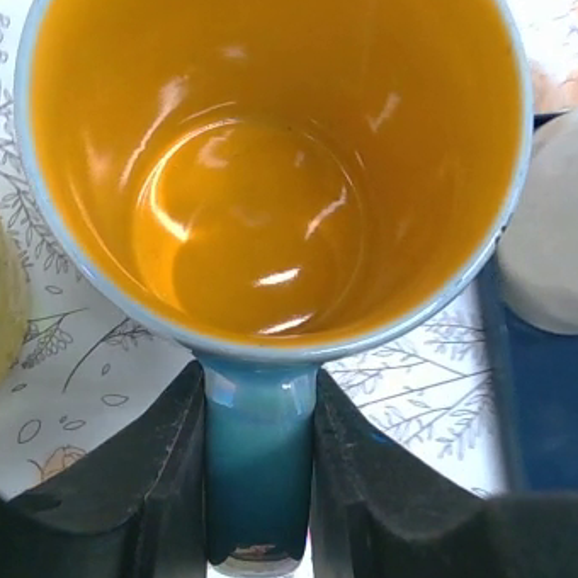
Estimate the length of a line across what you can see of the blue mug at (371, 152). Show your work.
Real size ≈ 7.8 cm
Opposite edges: (95, 286), (527, 78)
Size in pixels = √((527 − 95)² + (286 − 78)²) = 479 px
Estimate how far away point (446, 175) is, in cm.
12.8
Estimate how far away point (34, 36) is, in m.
0.10
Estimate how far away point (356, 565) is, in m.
0.06
